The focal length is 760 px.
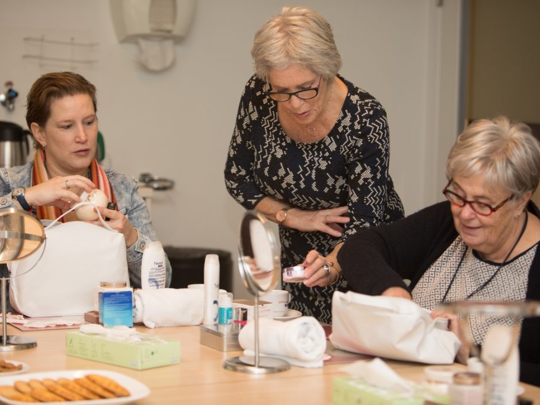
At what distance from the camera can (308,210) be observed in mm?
2403

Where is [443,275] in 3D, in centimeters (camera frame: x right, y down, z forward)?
(42, 18, 183)

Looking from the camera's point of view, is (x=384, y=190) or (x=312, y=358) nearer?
(x=312, y=358)

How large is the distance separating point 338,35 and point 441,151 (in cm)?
97

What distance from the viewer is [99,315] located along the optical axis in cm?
184

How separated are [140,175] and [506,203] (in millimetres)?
2964

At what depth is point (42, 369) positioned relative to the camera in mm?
1444

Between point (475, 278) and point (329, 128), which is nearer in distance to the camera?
point (475, 278)

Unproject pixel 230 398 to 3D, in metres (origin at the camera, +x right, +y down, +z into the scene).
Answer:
(-0.07, 0.33, 1.27)

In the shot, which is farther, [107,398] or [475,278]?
[475,278]

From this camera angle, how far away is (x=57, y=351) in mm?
1601

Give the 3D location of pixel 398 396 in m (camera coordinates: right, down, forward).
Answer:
(0.19, 0.29, 1.14)

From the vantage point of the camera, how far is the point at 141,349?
1.43 metres

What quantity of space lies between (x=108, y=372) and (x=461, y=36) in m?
3.84

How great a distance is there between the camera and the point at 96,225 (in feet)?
6.98

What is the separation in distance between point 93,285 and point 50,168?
0.55m

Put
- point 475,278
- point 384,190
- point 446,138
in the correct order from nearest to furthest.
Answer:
point 475,278, point 384,190, point 446,138

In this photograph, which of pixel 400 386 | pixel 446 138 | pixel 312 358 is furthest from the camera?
pixel 446 138

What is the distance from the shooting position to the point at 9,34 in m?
4.04

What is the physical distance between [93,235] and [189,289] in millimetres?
325

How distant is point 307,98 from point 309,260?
0.45 meters

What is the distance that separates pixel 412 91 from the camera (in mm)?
4935

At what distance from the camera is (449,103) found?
474cm
